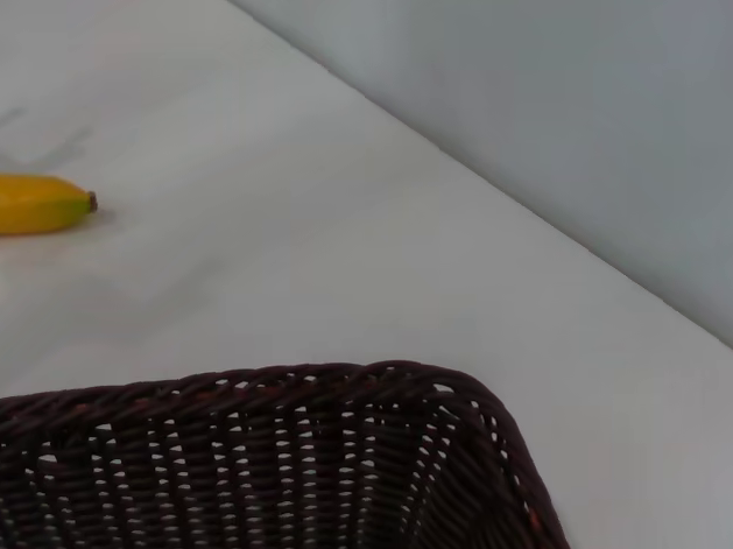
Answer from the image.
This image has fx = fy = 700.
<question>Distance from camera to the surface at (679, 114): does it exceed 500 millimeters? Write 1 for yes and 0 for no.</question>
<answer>0</answer>
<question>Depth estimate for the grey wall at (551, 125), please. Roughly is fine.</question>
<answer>About 407 millimeters</answer>
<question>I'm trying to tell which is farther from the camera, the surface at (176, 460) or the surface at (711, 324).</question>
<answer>The surface at (711, 324)</answer>
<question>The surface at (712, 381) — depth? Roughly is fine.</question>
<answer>About 367 millimeters</answer>
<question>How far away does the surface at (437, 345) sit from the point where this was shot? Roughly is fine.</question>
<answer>About 367 millimeters</answer>
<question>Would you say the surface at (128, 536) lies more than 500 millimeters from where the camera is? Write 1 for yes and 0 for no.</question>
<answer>0</answer>
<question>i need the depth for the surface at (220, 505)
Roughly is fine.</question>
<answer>About 265 millimeters</answer>
